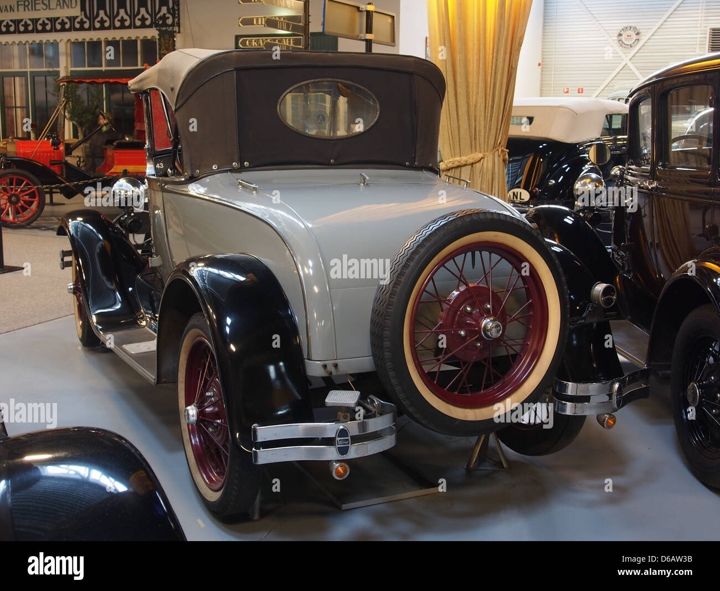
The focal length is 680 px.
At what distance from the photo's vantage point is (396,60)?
349 centimetres

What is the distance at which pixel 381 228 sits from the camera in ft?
8.84

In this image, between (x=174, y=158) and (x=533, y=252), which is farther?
(x=174, y=158)

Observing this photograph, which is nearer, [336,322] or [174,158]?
[336,322]

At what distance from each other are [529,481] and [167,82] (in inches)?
107

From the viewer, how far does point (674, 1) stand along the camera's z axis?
48.9 ft

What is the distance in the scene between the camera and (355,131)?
343 centimetres

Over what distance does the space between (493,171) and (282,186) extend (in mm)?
2212

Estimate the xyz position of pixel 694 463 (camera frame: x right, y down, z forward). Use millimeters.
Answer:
(1529, 765, 3102)

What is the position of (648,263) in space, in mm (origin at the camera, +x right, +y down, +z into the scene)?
(1713, -193, 4035)

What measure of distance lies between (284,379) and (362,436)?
1.14ft

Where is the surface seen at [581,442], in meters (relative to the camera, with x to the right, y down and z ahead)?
(1.17, 0.77, 3.58)

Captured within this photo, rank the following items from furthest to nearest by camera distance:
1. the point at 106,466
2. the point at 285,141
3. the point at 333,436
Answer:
the point at 285,141, the point at 333,436, the point at 106,466

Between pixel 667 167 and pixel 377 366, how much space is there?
2.42 meters

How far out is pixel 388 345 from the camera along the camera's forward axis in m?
2.31

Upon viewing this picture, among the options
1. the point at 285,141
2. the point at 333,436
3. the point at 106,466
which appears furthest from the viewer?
the point at 285,141

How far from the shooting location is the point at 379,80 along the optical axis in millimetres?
3447

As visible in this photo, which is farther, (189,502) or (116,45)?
(116,45)

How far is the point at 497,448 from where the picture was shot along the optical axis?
3244mm

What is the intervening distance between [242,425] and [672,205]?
2.67 metres

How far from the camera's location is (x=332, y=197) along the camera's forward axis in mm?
2938

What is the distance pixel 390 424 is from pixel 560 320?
77 cm

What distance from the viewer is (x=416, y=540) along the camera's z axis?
2586 millimetres
